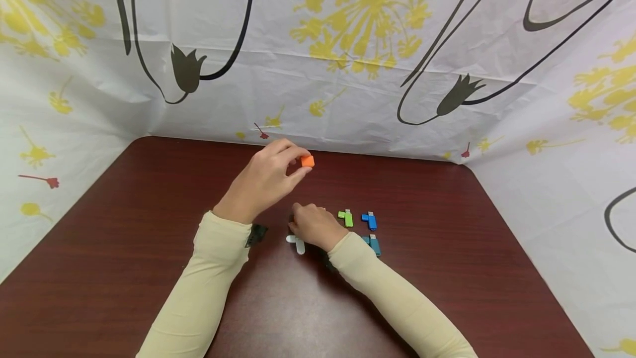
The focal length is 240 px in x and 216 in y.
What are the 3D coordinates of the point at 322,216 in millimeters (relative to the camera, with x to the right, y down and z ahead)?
(18, 78, 433)

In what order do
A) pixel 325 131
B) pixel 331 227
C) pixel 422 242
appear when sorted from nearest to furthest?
pixel 331 227, pixel 422 242, pixel 325 131

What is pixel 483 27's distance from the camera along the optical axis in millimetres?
447

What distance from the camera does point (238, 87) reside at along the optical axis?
20.54 inches

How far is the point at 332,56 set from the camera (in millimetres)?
477

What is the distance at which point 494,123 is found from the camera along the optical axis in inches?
24.07

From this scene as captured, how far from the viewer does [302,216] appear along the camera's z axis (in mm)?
439

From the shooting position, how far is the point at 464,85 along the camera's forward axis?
533 mm

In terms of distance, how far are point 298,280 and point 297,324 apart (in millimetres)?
76

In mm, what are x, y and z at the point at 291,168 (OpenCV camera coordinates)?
(-34, -18, 376)

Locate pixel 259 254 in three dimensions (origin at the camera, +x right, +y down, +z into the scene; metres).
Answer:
(-0.106, 0.166, 0.468)

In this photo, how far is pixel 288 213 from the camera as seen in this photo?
21.07 inches

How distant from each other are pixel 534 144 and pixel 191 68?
784 millimetres

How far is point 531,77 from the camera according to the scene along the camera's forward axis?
1.688 ft

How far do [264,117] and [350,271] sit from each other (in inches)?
17.34

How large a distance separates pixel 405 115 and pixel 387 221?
291mm

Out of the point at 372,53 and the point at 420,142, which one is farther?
the point at 420,142

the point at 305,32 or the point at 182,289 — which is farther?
the point at 305,32

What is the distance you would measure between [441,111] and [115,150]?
832mm

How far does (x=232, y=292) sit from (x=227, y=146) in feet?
1.434

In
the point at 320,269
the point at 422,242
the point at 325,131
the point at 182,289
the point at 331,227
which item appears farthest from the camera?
the point at 325,131

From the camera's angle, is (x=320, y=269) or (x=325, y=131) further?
(x=325, y=131)

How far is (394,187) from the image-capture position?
638mm
